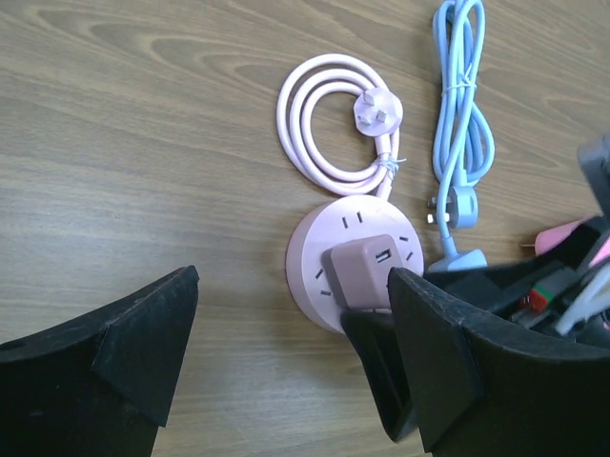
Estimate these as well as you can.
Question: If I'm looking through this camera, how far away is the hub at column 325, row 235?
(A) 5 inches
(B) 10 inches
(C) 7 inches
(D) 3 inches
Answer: B

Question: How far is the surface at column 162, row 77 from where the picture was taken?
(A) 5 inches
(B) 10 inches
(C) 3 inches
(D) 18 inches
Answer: B

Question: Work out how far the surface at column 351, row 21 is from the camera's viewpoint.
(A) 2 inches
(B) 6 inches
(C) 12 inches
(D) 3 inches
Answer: C

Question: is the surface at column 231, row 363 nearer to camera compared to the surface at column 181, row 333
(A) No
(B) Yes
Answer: A

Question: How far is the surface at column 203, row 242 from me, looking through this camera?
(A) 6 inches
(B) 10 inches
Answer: B

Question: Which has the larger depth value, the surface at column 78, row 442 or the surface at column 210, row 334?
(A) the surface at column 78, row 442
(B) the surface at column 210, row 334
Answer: B

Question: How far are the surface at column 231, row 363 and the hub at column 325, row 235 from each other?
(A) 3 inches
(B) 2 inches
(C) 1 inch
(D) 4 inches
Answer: D

